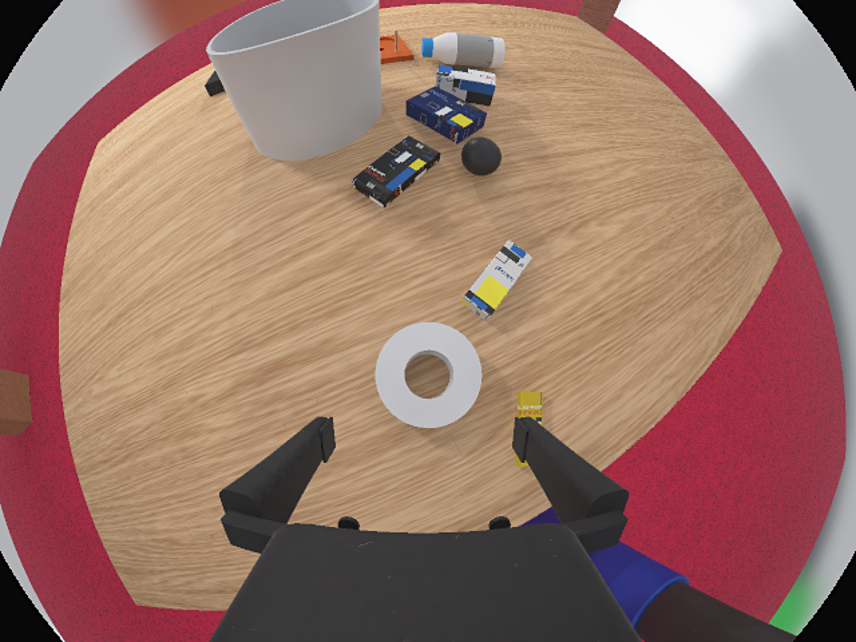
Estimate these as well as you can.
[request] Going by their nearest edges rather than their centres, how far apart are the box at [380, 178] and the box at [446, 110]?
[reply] ~1.3 inches
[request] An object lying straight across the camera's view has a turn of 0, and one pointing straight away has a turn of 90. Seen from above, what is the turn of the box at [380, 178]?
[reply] ~51 degrees
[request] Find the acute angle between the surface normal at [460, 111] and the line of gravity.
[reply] ~0 degrees
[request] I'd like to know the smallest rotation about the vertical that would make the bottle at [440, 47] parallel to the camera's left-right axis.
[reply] ~4 degrees
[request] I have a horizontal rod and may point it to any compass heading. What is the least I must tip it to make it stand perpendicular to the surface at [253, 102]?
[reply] ~1 degree
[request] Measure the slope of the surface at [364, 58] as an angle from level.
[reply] ~89 degrees
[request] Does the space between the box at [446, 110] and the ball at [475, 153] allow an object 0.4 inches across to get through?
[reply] Yes
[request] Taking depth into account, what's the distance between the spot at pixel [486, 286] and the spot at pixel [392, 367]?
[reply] ~3.5 inches
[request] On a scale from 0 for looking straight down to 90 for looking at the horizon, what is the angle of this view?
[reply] ~15 degrees
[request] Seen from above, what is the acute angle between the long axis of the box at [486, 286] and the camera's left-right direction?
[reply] ~52 degrees
